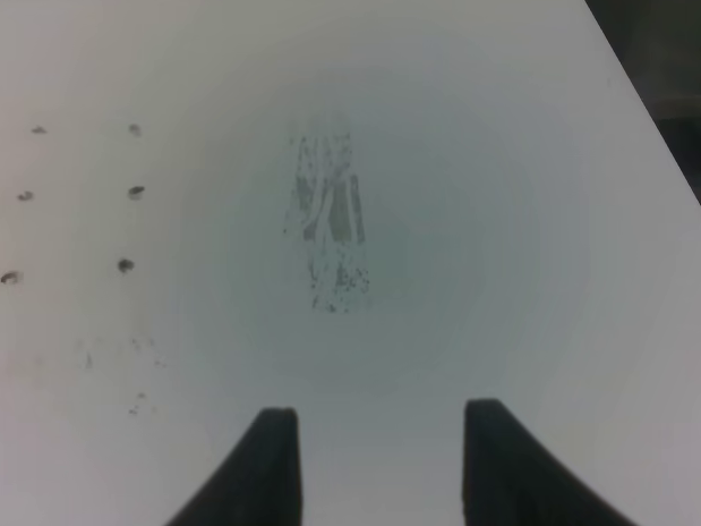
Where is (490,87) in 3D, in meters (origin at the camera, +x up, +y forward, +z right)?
(0.147, 0.577, 0.118)

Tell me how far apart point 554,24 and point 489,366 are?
1.244 ft

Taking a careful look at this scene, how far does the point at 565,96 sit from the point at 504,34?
0.318 ft

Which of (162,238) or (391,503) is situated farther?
(162,238)

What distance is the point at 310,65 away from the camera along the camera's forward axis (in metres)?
0.59

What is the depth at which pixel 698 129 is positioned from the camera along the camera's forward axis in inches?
43.39

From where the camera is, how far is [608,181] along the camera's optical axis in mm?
509

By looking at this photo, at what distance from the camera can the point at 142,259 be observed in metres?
0.45

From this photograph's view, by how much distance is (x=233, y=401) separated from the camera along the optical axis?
0.39 meters

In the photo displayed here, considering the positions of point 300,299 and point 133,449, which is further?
point 300,299

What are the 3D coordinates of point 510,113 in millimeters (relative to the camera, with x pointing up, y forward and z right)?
(121, 556, 129)

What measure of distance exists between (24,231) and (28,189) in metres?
0.04

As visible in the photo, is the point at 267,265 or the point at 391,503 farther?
the point at 267,265

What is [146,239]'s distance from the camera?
1.522ft

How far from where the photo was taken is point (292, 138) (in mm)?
532

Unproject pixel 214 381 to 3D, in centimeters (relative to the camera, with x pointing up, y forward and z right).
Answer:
(-6.9, 39.8, -7.9)

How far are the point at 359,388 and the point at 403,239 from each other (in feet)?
0.39

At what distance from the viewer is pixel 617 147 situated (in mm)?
533

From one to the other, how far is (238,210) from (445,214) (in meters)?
0.15

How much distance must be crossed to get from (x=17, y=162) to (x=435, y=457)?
37.1 centimetres

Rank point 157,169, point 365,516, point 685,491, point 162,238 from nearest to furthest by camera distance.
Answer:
point 685,491 → point 365,516 → point 162,238 → point 157,169

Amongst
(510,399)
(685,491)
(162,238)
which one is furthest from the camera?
(162,238)

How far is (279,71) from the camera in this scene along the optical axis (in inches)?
23.04
